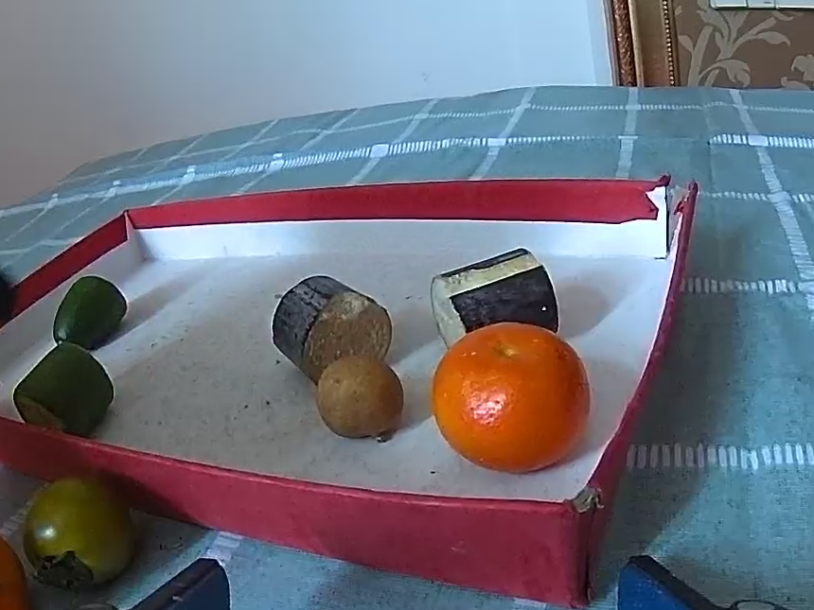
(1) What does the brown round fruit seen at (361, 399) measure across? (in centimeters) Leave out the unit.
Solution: 2.7
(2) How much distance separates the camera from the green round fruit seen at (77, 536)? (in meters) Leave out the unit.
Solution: 0.180
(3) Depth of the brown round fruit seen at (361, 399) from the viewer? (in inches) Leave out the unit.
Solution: 8.5
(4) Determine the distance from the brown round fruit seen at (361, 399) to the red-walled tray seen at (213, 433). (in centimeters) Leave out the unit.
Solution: 6.5
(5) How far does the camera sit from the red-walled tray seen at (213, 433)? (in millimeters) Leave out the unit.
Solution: 245
